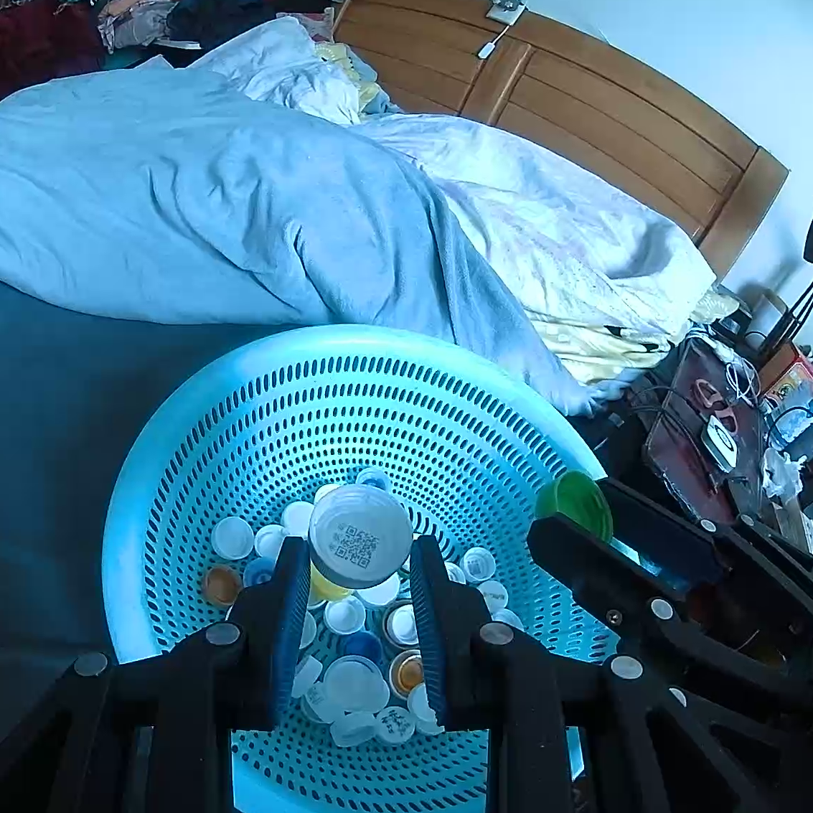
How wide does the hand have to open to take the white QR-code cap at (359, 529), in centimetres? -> Close to 2.9 centimetres.
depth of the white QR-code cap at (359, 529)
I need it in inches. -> Maybe 4.9 inches.
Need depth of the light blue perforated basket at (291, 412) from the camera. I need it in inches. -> Around 13.7 inches.
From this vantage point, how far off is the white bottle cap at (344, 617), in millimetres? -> Roughly 308 millimetres from the viewpoint.
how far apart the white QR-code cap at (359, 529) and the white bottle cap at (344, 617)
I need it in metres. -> Roughly 0.212 metres.
